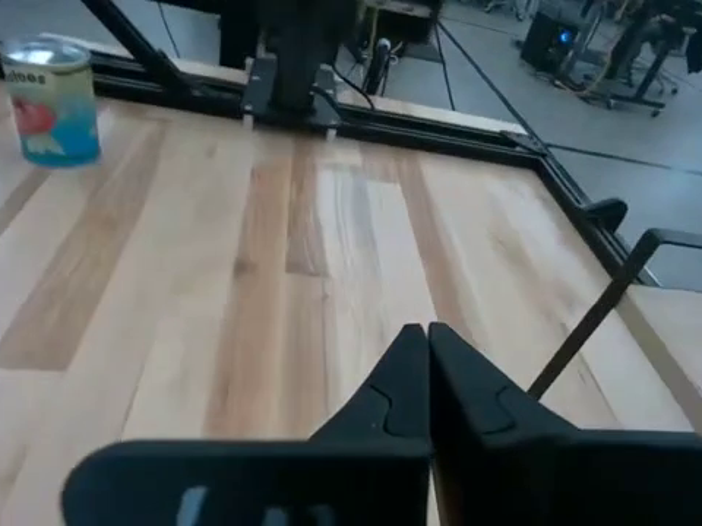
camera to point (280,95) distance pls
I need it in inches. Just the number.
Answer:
24.5
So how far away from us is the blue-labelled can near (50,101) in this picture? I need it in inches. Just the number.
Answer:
17.0
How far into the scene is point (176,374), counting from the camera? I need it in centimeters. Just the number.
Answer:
31.7
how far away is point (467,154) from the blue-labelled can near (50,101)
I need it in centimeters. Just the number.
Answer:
50.5
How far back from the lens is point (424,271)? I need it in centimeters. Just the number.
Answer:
45.7
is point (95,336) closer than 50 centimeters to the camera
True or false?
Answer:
true
